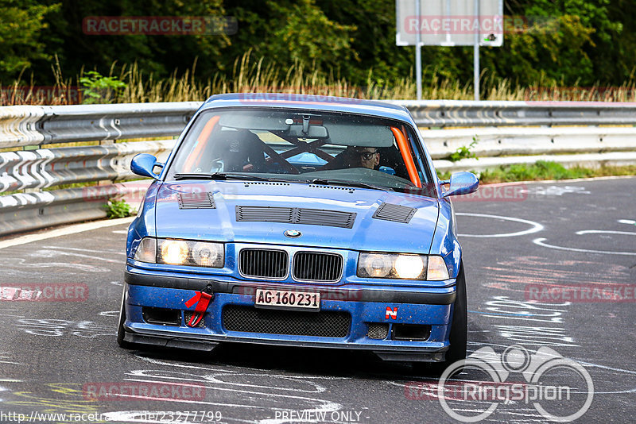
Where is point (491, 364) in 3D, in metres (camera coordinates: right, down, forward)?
(0.92, 0.81, 11.07)

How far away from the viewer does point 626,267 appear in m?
18.4

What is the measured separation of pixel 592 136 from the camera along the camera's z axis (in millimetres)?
36781

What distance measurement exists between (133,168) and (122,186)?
28.7ft

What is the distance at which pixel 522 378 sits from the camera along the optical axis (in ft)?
34.8

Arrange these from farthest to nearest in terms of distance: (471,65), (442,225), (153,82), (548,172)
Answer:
(471,65) → (153,82) → (548,172) → (442,225)

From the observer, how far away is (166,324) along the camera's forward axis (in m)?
10.2

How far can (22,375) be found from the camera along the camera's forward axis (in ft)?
31.0

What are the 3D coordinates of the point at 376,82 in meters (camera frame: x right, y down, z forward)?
(1.82, -4.05, 65.25)

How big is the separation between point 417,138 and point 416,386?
11.2ft

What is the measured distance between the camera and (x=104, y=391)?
29.6 feet

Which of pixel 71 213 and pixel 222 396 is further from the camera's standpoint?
pixel 71 213

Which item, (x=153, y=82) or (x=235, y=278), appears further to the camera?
(x=153, y=82)

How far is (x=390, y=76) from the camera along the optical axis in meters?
71.8

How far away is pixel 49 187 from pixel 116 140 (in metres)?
1.99

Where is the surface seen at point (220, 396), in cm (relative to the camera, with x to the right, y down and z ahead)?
(-42, 80, 905)

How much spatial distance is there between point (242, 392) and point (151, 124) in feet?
45.1

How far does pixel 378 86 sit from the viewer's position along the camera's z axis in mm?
41562

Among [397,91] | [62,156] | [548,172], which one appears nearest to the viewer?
[62,156]

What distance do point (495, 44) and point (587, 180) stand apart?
785cm

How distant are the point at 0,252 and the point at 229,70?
49155 millimetres

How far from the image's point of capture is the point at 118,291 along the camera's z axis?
14.1 m

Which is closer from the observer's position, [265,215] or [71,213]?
[265,215]
